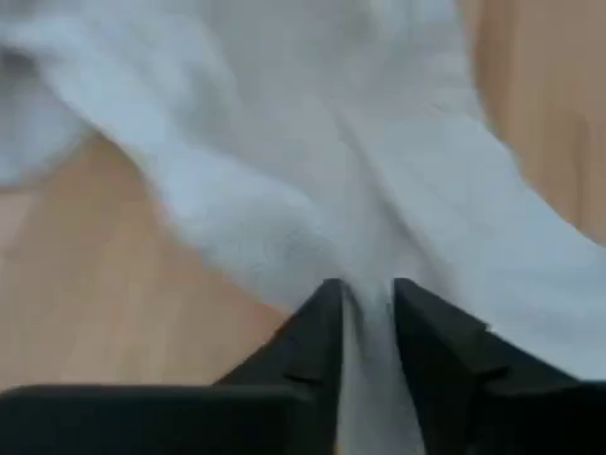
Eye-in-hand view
nearest pick (the point at (523,65), the point at (33,214)): the point at (33,214)
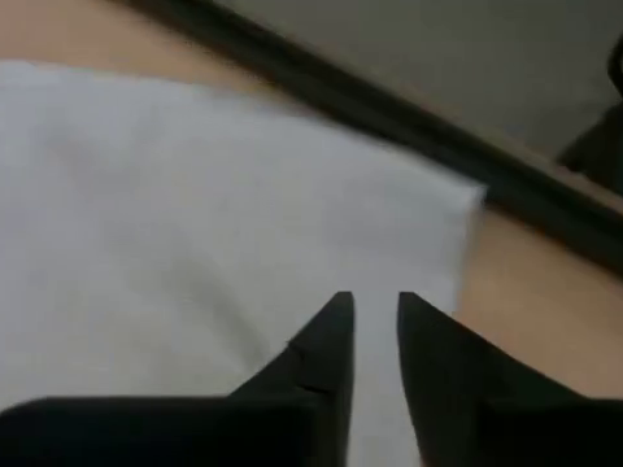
nearest pick (the point at (605,153), the point at (148,210)): the point at (148,210)
